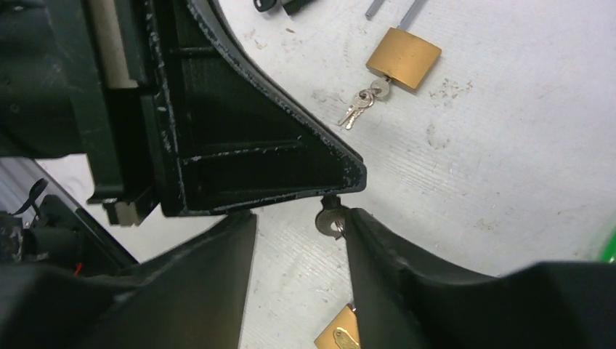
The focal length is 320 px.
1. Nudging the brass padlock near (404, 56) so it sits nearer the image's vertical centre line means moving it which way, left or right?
left
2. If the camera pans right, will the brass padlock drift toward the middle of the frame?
yes
